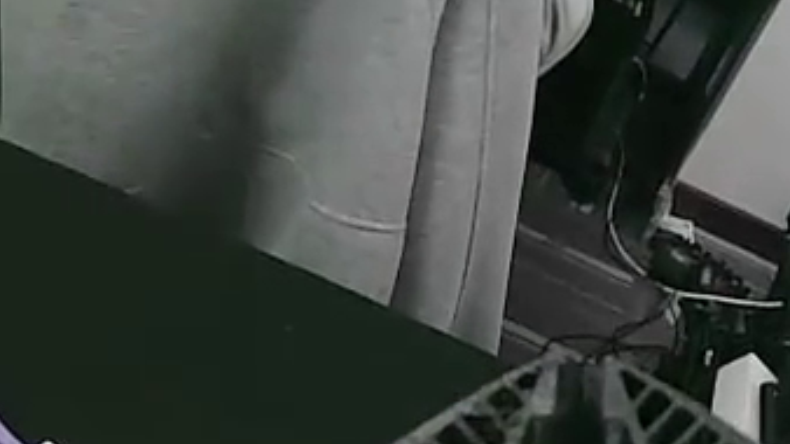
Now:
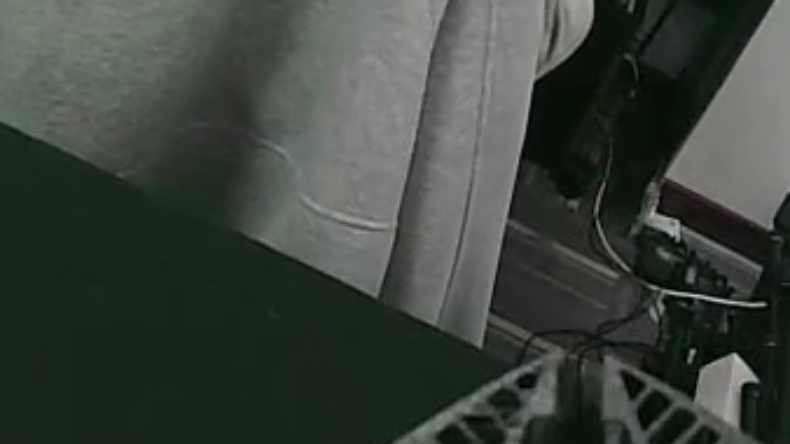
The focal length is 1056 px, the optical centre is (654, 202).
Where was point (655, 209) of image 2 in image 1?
[668, 211]
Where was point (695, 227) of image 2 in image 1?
[709, 229]
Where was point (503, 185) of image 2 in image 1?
[511, 184]
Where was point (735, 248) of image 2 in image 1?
[749, 249]
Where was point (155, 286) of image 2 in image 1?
[160, 295]
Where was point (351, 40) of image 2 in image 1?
[351, 46]
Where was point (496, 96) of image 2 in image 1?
[499, 98]
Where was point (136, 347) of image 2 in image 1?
[142, 355]
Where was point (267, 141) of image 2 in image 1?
[274, 149]
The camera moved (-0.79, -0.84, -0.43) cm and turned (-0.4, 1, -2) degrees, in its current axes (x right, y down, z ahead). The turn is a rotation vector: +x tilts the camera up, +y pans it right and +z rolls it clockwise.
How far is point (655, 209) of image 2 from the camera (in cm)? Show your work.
In image 1: (668, 211)
Lens distortion: small
Without the rotation = (668, 211) rotated by (0.4, -1, 2) degrees = (649, 204)
Disparity in x = 649 - 655 = -6 px, too small to triangulate
Estimated depth ≈ 195.3 cm
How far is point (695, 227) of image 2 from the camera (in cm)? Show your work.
In image 1: (709, 229)
Lens distortion: small
Without the rotation = (709, 229) rotated by (0.4, -1, 2) degrees = (690, 223)
Disparity in x = 690 - 695 = -5 px, too small to triangulate
Estimated depth ≈ 195.6 cm
